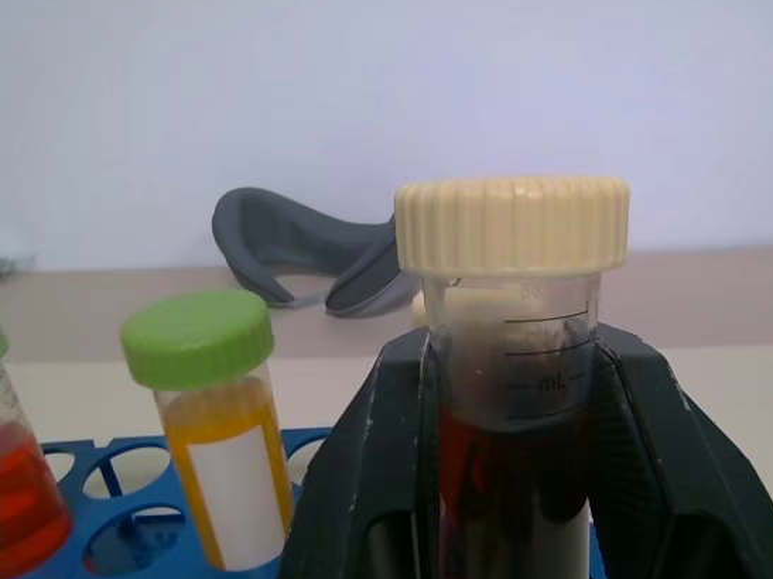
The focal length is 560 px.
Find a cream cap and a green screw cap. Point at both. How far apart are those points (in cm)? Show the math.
Cream cap: pixel (495, 226), depth ≈ 6.9 cm
Green screw cap: pixel (192, 341), depth ≈ 12.8 cm
Offset in the image plane ≈ 6.7 cm
Depth offset = 12.8 − 6.9 = 5.9 cm
Distance = √(offset in the image plane² + depth offset²) = √(6.7² + 5.9²) = 8.9 cm
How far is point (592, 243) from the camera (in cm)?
7.1
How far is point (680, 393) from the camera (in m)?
0.069
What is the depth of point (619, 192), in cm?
7.2
